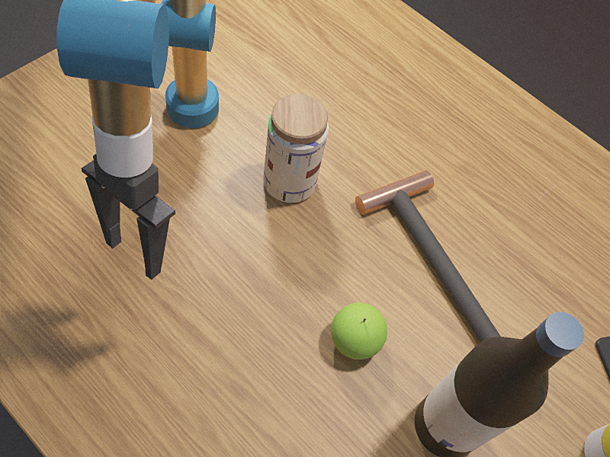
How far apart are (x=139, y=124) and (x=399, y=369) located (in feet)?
1.468

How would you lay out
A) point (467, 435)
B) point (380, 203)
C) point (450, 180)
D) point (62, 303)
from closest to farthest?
point (467, 435)
point (62, 303)
point (380, 203)
point (450, 180)

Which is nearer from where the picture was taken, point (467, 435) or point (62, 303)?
point (467, 435)

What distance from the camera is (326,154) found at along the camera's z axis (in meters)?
0.922

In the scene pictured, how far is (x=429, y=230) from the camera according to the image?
84.9 cm

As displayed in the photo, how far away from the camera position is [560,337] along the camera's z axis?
1.592 feet

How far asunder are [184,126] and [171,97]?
4.2 cm

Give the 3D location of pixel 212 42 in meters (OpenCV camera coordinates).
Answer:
(-0.117, -0.235, 0.817)

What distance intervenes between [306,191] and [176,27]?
25.9 cm

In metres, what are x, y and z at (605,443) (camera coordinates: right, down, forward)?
(0.328, 0.235, 0.707)

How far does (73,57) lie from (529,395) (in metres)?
0.444

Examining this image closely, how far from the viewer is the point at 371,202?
2.823 feet

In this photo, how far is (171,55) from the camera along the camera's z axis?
0.983 metres

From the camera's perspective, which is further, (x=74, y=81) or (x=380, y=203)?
(x=74, y=81)

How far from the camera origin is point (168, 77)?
962mm

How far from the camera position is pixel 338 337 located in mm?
740

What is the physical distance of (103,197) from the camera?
1.944 ft

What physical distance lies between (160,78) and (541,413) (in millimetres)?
588

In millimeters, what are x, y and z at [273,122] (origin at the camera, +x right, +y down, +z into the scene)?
(-37, -125, 761)

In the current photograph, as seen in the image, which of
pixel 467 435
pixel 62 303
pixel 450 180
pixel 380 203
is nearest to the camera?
pixel 467 435

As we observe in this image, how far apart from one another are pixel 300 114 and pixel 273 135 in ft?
0.133

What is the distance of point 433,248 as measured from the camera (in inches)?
32.85

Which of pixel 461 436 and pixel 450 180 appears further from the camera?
pixel 450 180
